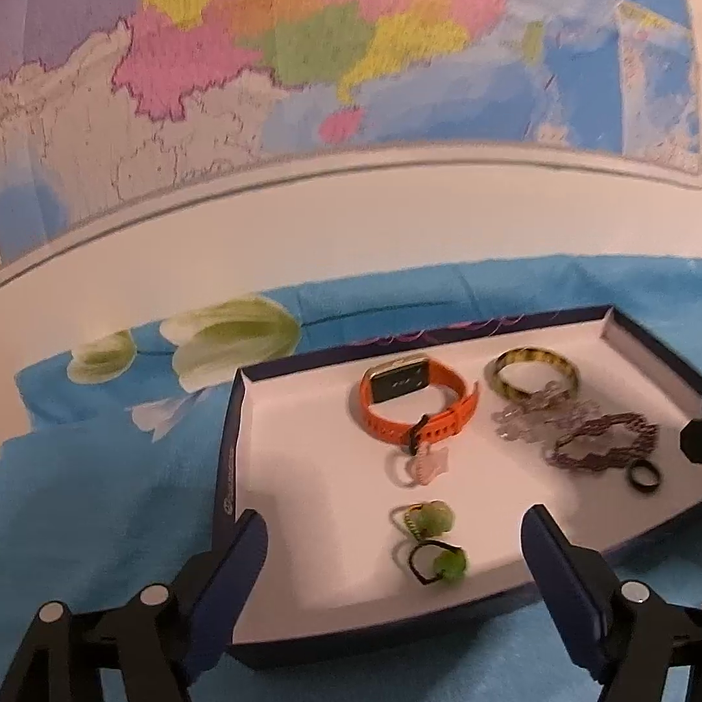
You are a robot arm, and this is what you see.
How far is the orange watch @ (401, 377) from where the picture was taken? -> Approx. 251 mm
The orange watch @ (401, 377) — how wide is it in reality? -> Approx. 68 mm
